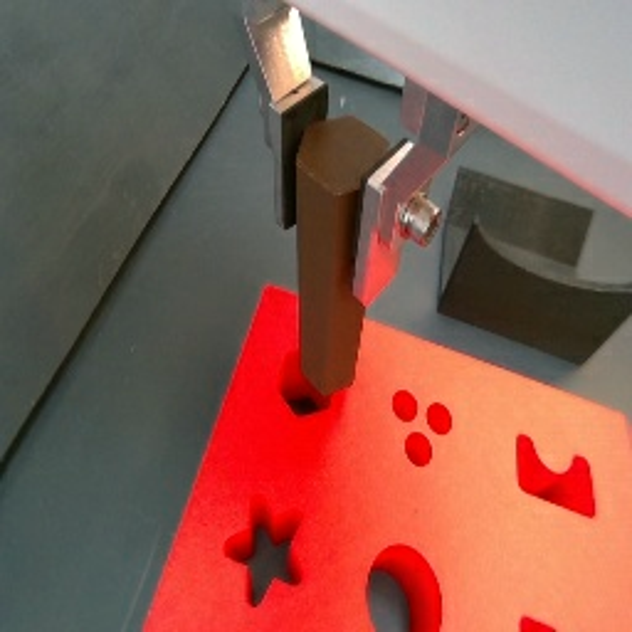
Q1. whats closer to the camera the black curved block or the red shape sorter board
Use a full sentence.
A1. Of the black curved block and the red shape sorter board, the one in front from the camera's view is the red shape sorter board.

